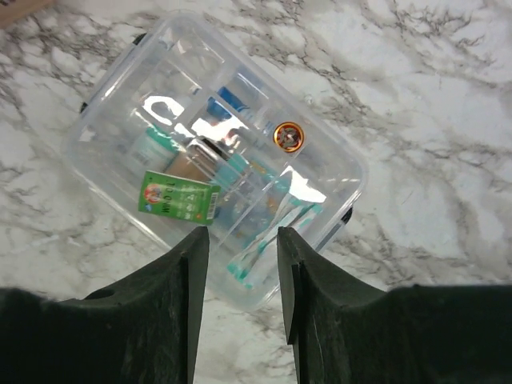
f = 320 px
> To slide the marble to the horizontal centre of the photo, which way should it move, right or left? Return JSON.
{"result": "left"}
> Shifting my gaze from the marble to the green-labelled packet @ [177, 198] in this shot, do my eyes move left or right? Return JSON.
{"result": "left"}
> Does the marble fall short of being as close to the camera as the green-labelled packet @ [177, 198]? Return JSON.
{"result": "yes"}
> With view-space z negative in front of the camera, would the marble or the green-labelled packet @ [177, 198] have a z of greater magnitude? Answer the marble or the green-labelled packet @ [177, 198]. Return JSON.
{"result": "the marble"}
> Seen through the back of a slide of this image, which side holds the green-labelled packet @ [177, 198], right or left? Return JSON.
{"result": "right"}
